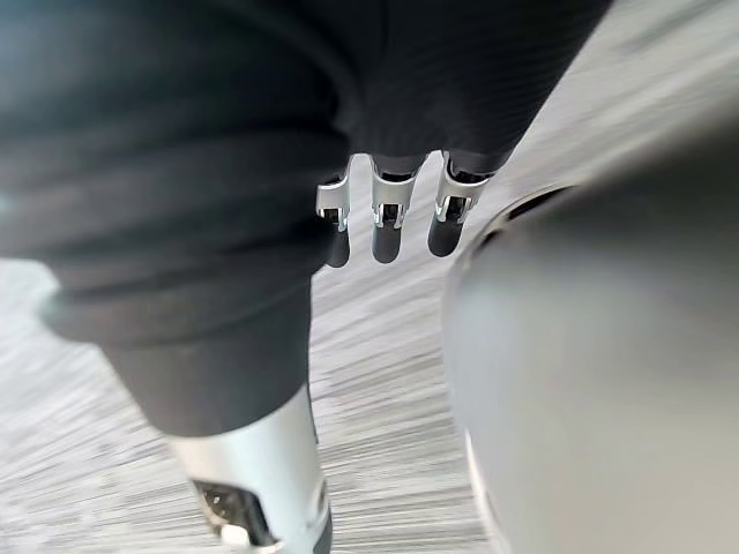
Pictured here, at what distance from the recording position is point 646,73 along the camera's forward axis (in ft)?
1.49

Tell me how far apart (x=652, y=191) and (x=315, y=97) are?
252 mm

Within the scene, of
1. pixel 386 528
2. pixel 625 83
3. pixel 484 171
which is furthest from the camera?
pixel 386 528

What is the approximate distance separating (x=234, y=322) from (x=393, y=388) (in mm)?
627

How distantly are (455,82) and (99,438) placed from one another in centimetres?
155.1

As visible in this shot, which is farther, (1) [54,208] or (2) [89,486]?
(2) [89,486]

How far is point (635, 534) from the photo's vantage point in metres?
0.13

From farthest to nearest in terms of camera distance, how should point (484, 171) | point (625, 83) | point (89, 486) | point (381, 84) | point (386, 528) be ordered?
point (89, 486) → point (386, 528) → point (625, 83) → point (484, 171) → point (381, 84)

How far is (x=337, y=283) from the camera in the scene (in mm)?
699

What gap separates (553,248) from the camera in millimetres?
222

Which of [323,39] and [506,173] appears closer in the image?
[323,39]

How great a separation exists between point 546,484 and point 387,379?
19.35 inches

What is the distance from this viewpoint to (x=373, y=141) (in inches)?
3.03

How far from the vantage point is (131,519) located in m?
1.10

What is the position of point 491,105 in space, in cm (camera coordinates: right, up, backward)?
(2.6, 3.6, -6.8)

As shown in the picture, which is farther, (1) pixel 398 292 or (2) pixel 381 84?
(1) pixel 398 292

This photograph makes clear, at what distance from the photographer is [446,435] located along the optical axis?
596 millimetres

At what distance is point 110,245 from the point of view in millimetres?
39

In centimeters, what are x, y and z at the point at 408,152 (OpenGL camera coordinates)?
(1.1, 3.3, -8.3)

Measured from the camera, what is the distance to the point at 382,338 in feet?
2.14

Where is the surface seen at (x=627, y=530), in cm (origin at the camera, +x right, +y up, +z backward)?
(10.2, -9.2, -13.3)

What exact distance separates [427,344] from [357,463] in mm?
281

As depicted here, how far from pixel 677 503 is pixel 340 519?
27.93 inches
